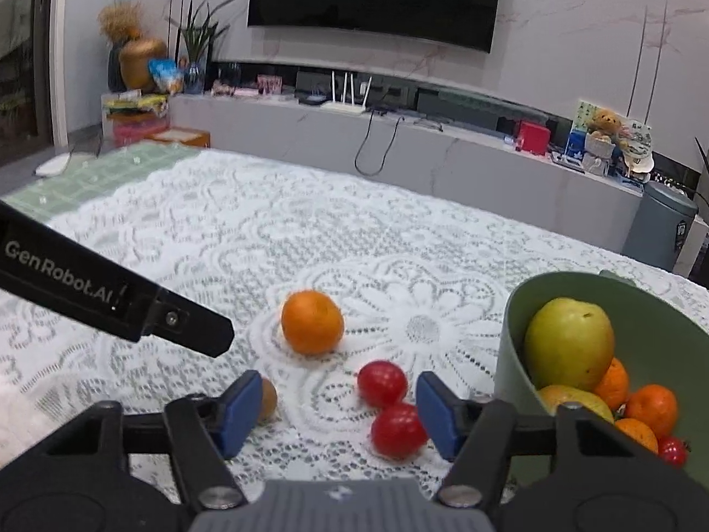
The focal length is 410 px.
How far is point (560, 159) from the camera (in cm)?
152.8
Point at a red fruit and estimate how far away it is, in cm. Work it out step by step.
Pixel: (382, 383)
Opposite edges: (359, 392), (404, 373)
Size in pixels = sqrt((404 - 359)**2 + (392 - 373)**2) = 49 px
Real size ~ 3.0 cm
Distance = focal length * real size / size in pixels = 410 * 3.0 / 49 = 25.1 cm
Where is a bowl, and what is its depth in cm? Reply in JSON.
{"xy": [662, 347], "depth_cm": 24.0}
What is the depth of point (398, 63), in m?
1.743
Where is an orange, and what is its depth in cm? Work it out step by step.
Pixel: (312, 322)
Opposite edges: (301, 291), (322, 353)
Size in pixels = sqrt((322 - 301)**2 + (353 - 291)**2) = 65 px
Real size ~ 4.4 cm
Distance = focal length * real size / size in pixels = 410 * 4.4 / 65 = 27.8 cm
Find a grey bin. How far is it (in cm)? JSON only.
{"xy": [665, 213], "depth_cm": 115.9}
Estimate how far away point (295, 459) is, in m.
0.212
